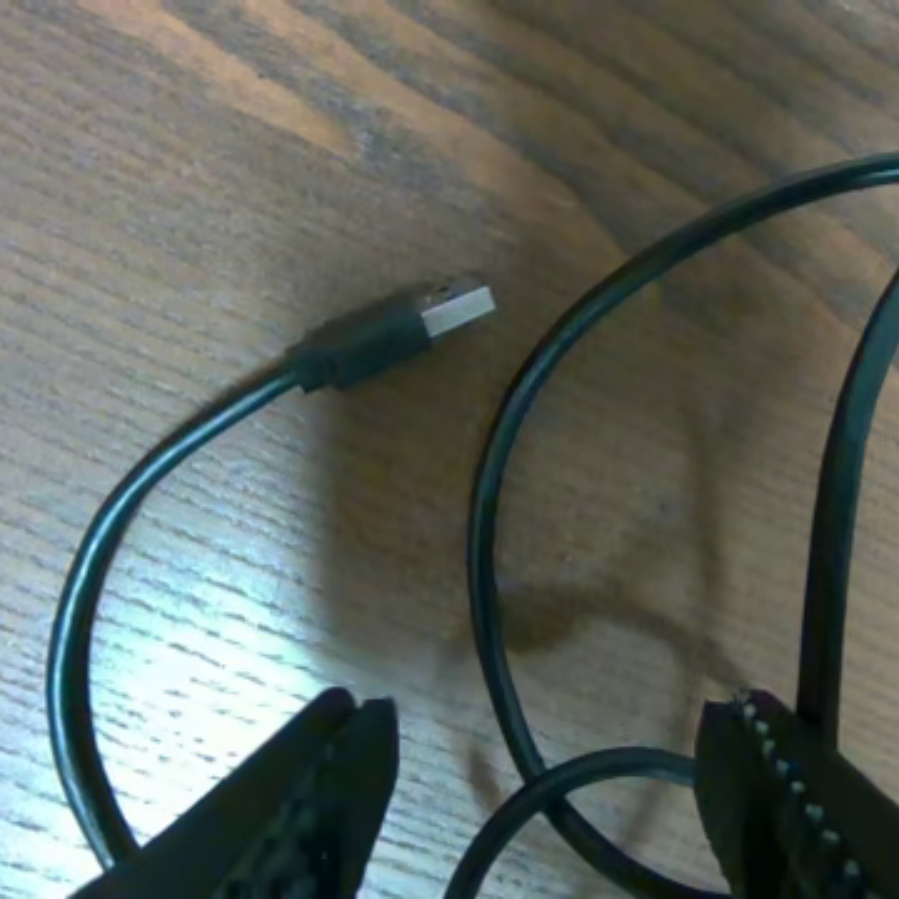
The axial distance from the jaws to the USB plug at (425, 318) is 6.9 cm.
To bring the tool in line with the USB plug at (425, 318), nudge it left.
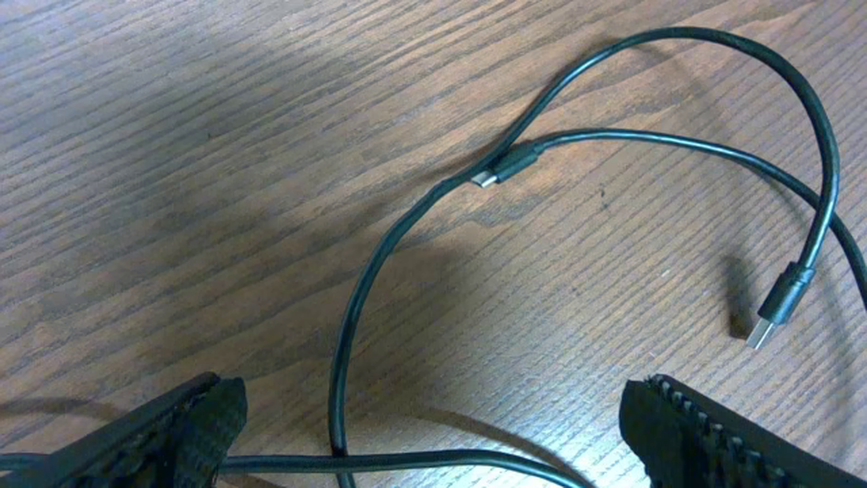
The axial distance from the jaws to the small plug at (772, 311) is 6.6 cm.
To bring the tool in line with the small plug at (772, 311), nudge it right.
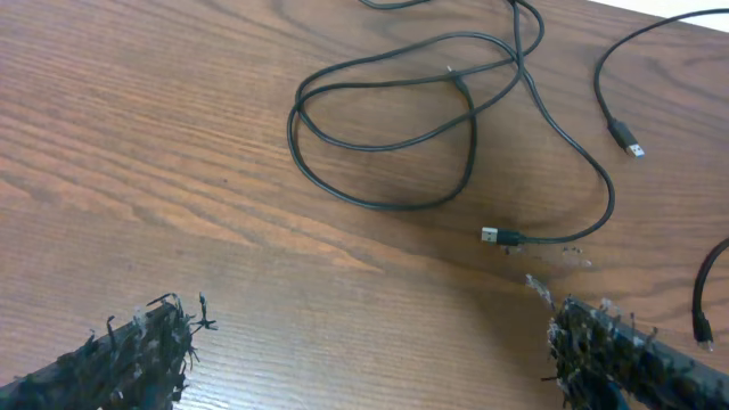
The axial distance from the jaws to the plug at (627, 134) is 28.3 cm.
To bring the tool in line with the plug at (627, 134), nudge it right.
